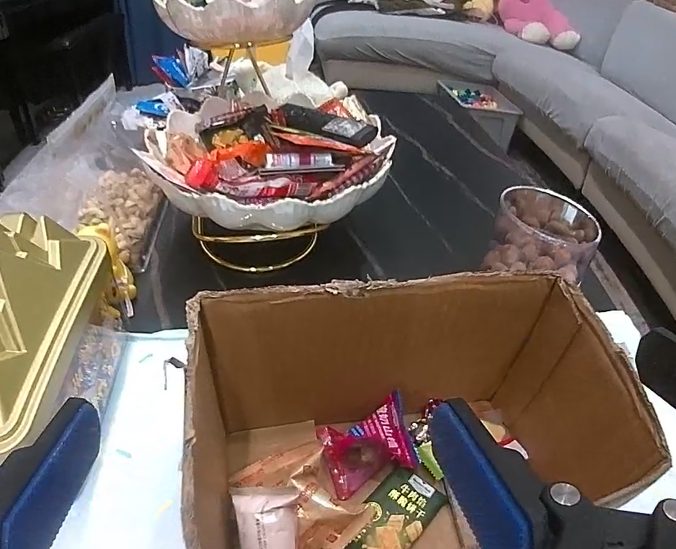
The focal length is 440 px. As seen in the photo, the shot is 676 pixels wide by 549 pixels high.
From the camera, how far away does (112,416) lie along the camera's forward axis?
31.7cm

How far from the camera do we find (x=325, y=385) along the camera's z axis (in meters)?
0.29

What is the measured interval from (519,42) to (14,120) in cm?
221.2

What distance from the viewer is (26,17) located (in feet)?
3.72

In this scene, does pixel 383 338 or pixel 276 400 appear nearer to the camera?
pixel 383 338

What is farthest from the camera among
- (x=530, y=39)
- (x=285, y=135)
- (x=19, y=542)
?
(x=530, y=39)

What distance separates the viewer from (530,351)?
302mm

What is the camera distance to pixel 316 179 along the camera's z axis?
436mm

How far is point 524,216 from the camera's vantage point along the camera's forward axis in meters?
0.39

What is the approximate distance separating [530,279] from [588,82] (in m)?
1.52

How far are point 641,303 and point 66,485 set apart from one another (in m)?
1.39

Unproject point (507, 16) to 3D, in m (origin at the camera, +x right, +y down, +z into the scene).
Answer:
(0.943, -1.336, 1.932)

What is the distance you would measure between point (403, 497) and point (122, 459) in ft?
0.69

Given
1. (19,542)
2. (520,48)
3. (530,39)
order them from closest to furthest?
(19,542) < (520,48) < (530,39)

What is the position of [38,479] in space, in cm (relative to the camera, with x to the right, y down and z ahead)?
(-5.8, 4.2, 6.7)

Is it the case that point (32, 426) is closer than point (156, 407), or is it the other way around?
point (32, 426)

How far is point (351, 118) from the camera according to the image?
509 millimetres

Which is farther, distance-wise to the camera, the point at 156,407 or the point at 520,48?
the point at 520,48

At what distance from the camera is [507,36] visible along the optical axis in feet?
5.78

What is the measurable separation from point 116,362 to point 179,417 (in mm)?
80

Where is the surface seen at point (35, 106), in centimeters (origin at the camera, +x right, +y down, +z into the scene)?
(-132.9, -78.2, 155.3)

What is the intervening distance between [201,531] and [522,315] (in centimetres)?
23.6

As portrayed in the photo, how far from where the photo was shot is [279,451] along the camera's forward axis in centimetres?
30.4
